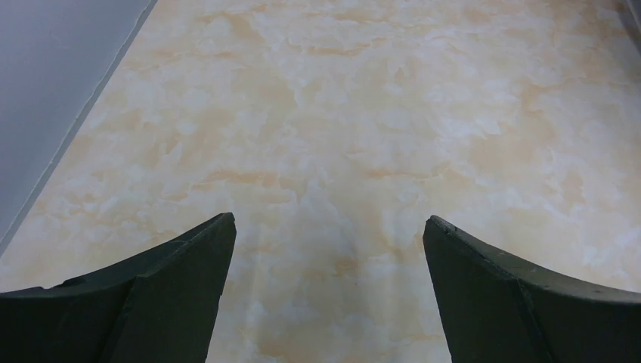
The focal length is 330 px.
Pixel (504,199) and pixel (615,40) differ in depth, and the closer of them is pixel (504,199).
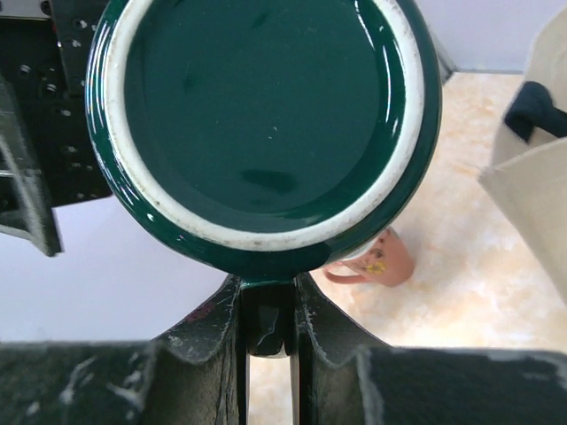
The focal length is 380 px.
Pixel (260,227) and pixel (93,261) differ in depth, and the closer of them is pixel (260,227).
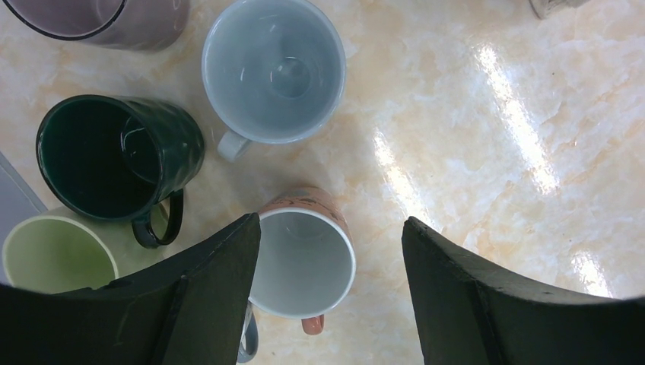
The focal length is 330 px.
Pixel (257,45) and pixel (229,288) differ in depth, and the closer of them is pixel (229,288).
